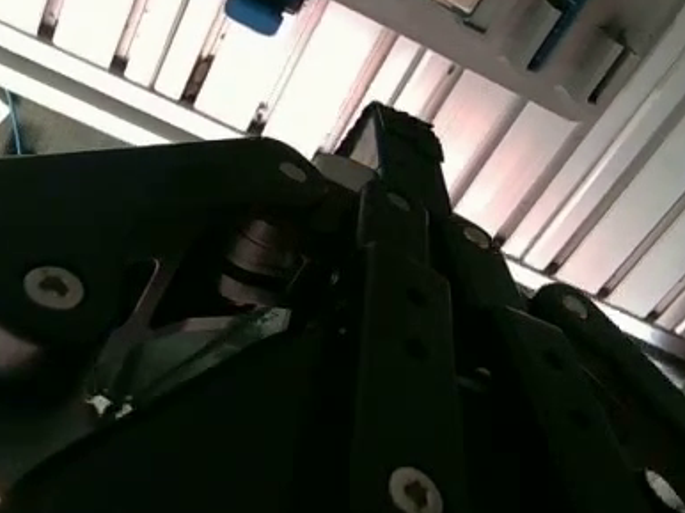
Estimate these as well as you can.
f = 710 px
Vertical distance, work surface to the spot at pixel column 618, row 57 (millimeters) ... 26
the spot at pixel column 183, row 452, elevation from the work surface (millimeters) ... 313
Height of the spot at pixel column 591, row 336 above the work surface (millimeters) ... 269
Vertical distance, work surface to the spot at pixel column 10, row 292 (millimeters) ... 303
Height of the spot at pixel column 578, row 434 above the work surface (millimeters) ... 300
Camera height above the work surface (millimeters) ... 358
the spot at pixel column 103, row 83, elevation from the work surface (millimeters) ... 0
